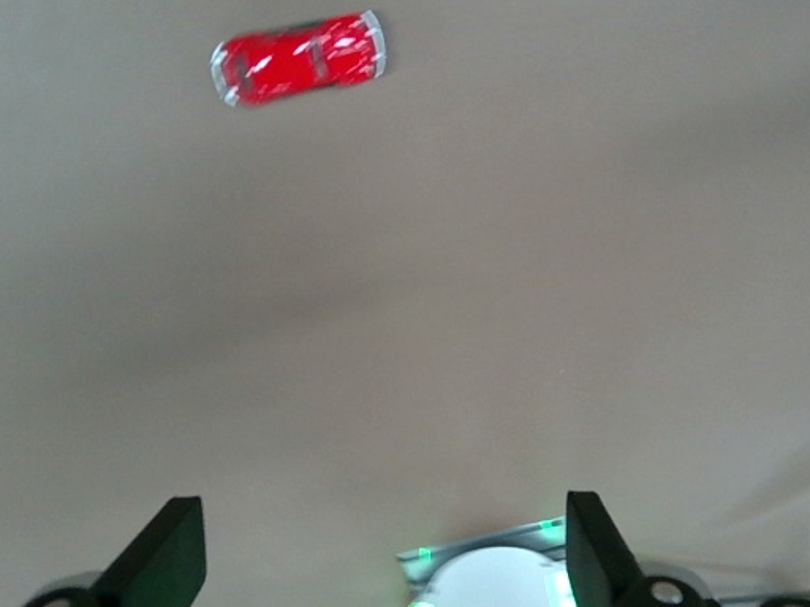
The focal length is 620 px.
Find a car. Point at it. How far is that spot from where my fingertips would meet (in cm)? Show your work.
Where the fingertips would meet: pixel (388, 505), depth ≈ 16.4 cm
Car: pixel (258, 68), depth ≈ 41.5 cm
Forward = object depth − fingertip depth = 41.5 − 16.4 = 25.1 cm
Right of the fingertips ≈ -10.4 cm
Down from the fingertips ≈ -20.2 cm
Total distance = √(forward² + right² + down²) = √(25.1² + (-10.4)² + (-20.2)²) = 33.9 cm
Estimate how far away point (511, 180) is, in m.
0.48
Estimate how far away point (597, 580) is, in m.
0.12
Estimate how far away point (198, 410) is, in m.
0.56
